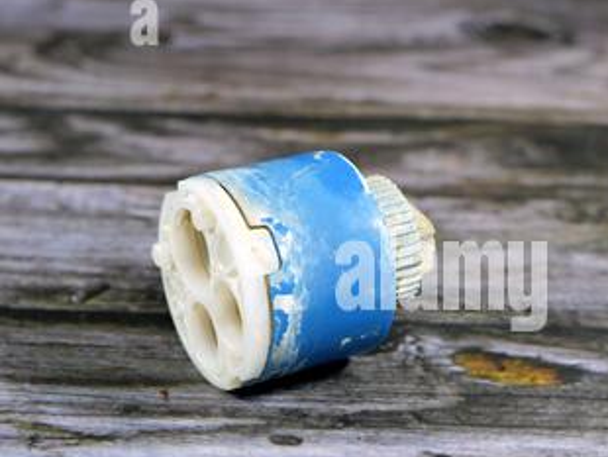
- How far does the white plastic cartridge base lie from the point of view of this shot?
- 35.6 cm.
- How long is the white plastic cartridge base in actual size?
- 3.5 cm.
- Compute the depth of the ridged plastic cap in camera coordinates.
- 36.4 cm.
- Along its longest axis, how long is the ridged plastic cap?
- 2.0 cm.
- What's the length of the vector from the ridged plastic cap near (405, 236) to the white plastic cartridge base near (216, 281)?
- 3.3 cm.
